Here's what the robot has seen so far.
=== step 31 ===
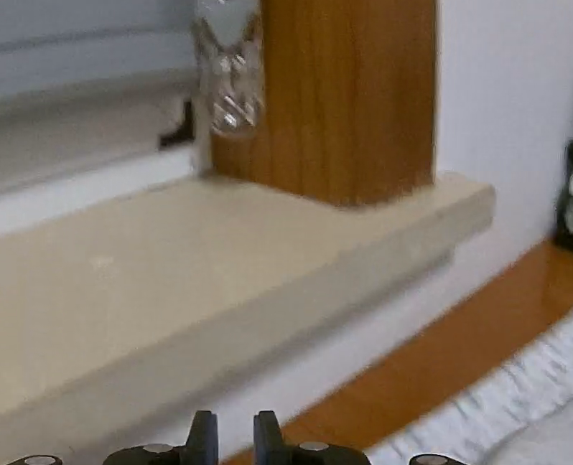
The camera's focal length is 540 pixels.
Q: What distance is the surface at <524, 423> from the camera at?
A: 10.7in
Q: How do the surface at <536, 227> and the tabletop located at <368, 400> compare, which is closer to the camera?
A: the tabletop located at <368, 400>
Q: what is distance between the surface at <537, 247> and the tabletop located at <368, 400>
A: 12.3in
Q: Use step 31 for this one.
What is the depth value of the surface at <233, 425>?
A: 9.9in
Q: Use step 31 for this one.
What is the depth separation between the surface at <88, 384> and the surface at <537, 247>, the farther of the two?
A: 14.6in
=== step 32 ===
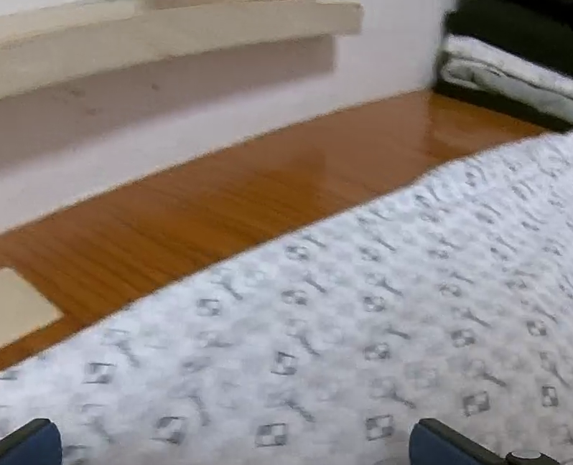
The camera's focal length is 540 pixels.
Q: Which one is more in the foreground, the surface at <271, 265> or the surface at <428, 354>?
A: the surface at <428, 354>
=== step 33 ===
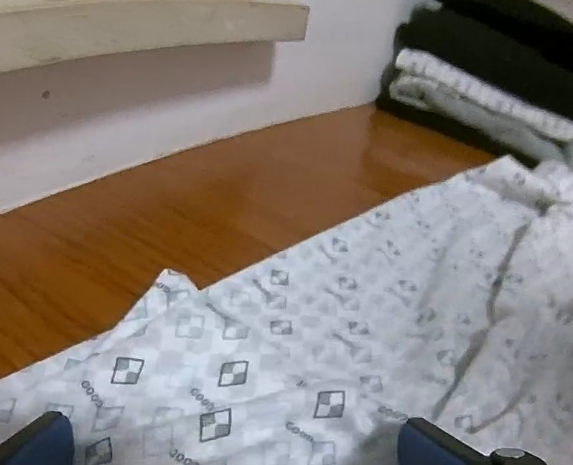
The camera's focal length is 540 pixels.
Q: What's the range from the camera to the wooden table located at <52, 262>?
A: 9.1in
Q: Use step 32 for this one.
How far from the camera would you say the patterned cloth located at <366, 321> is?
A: 8.6in
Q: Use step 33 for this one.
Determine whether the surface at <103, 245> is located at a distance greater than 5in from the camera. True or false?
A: true
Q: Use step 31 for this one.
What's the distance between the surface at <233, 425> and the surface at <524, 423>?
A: 6.5in
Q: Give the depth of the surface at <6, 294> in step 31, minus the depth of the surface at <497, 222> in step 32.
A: -4.9in
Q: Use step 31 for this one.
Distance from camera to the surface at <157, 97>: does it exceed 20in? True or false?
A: false
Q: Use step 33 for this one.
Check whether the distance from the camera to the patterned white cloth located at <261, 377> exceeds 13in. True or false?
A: false
